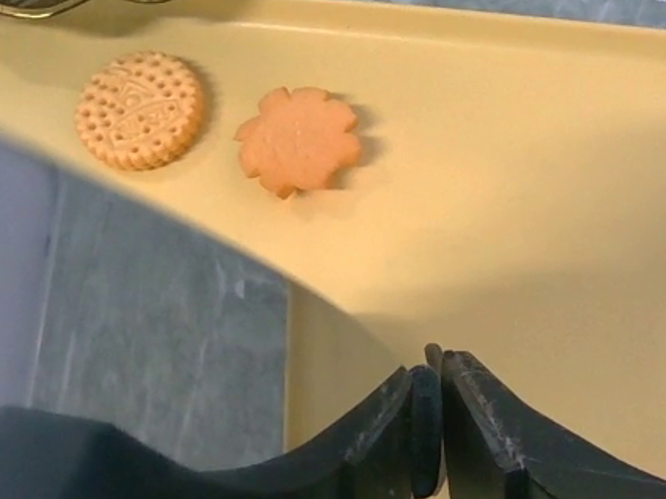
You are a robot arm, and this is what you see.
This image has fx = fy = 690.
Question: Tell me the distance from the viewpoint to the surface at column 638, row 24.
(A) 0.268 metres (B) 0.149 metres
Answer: A

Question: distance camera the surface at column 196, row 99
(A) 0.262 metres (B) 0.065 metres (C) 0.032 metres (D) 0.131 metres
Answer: A

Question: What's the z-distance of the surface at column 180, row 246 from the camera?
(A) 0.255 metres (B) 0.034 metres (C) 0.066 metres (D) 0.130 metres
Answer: A

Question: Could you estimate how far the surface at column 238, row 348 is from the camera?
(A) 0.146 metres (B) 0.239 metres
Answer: B

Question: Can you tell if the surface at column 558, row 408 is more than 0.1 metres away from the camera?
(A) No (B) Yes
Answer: B

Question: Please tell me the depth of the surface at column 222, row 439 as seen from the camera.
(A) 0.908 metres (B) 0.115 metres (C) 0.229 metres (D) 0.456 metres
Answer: C

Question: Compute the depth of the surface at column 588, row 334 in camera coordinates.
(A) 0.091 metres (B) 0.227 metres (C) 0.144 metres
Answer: B

